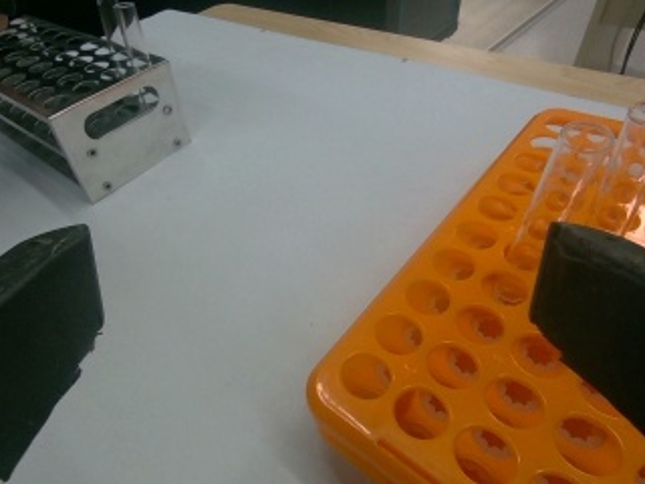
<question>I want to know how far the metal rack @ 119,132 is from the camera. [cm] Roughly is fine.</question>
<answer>31 centimeters</answer>
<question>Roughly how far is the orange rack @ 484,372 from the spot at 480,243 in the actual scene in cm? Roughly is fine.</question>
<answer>7 centimeters</answer>
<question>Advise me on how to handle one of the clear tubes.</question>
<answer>Grip it gently and lift it straight up, since it looks like glass and could break.</answer>
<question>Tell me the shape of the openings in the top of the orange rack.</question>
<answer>The openings are round.</answer>
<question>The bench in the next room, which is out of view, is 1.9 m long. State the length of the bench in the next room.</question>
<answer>1.9 m</answer>
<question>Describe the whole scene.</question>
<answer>An orange rack with many holes sits on the right of a pale tabletop, holding a couple of clear tubes near its far end. A silver metal rack with clear tubes stands at the upper left. Two dark gripper fingers reach in from the left and right edges.</answer>
